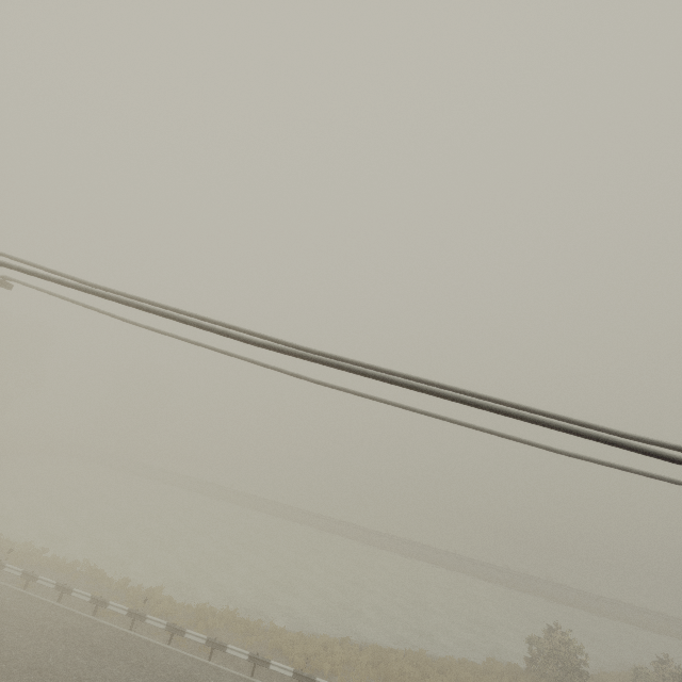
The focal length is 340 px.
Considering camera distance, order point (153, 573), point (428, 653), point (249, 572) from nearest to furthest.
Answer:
1. point (428, 653)
2. point (153, 573)
3. point (249, 572)

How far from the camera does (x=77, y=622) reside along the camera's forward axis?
15.1 metres

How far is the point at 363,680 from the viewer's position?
52.6ft

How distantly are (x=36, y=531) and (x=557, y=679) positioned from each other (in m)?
35.0

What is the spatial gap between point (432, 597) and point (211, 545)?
20.0 meters

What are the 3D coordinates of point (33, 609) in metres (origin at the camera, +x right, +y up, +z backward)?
(-13.79, -12.02, -15.30)

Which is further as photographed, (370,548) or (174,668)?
(370,548)

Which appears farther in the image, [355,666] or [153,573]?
[153,573]

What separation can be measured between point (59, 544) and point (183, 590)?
10.0 metres

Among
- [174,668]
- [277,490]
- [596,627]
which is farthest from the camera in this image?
[277,490]

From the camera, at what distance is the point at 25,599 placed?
1583 centimetres

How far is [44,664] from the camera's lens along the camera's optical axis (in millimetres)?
12438

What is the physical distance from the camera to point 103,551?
78.8 feet

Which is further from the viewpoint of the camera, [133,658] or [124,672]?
[133,658]

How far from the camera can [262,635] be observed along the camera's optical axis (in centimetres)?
1764
